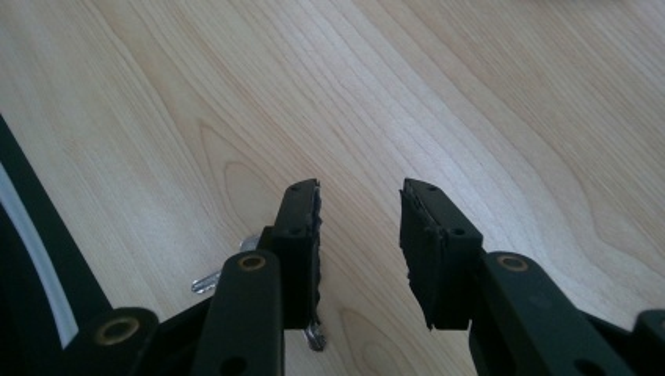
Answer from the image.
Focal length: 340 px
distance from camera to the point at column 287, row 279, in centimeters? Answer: 7.7
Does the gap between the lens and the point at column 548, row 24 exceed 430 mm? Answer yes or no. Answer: No.
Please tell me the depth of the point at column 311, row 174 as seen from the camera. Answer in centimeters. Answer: 18.2
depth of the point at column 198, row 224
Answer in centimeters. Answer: 18.7
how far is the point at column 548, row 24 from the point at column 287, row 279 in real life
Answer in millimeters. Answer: 190
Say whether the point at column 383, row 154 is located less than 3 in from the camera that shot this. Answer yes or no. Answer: No.
